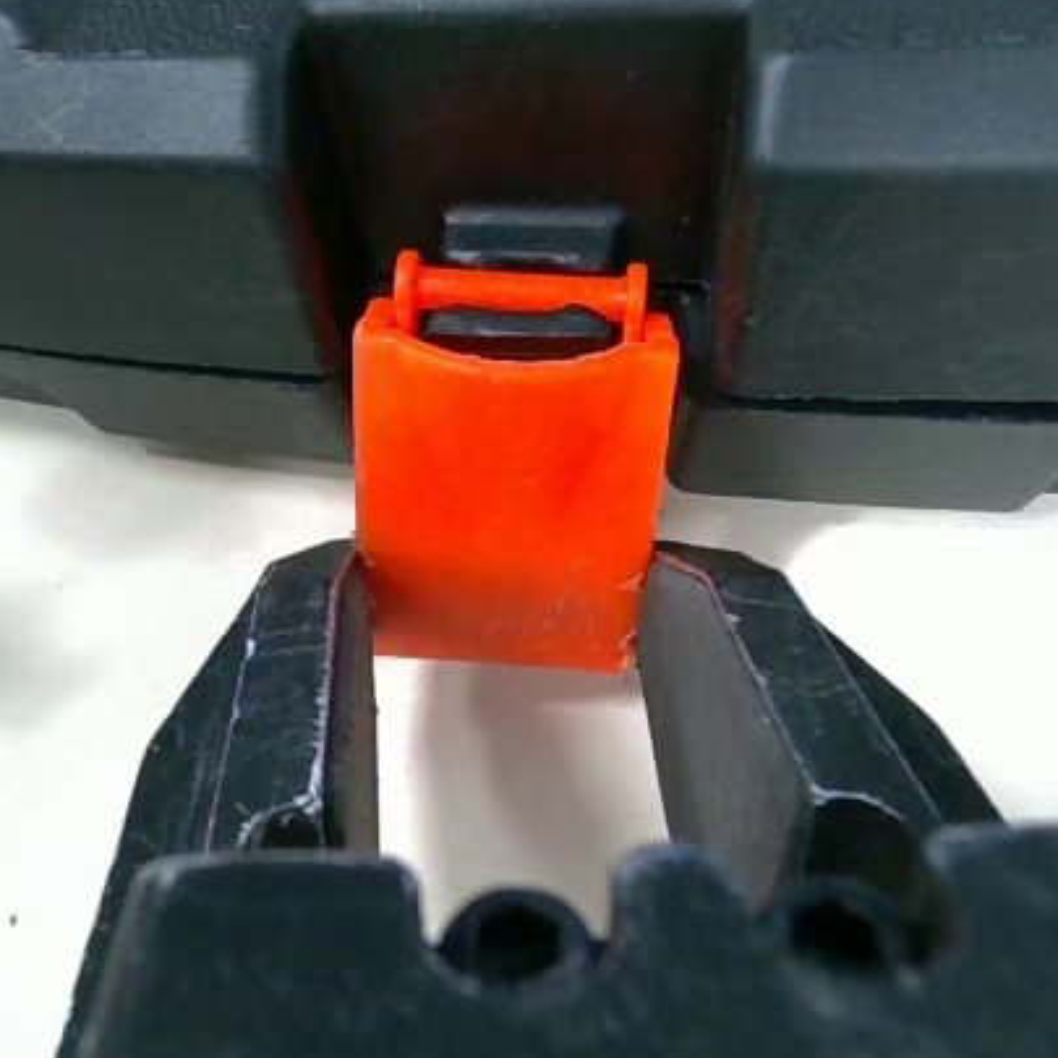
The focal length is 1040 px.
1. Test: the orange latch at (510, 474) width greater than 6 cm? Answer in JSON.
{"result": false}
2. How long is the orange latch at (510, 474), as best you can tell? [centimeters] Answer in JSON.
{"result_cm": 4.0}
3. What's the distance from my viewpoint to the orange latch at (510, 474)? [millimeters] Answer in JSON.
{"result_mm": 96}
